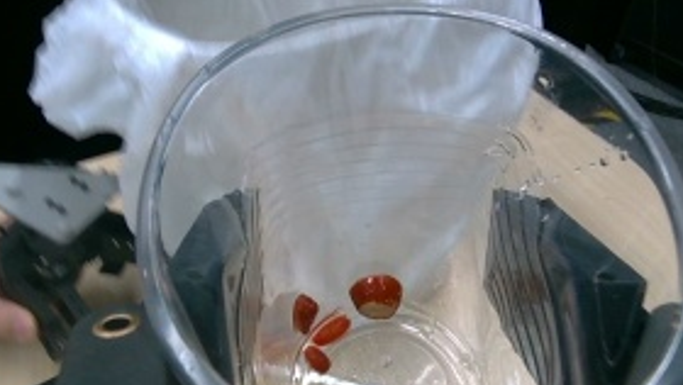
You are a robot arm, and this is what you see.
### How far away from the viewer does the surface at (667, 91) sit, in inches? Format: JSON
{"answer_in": 65.6}

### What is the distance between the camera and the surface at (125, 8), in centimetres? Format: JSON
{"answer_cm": 23.4}

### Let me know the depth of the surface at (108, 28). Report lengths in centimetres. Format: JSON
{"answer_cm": 23.1}

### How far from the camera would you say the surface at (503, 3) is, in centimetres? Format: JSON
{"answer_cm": 24.1}

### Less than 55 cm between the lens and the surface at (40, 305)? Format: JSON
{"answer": true}

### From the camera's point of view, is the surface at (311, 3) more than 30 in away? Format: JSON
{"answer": false}

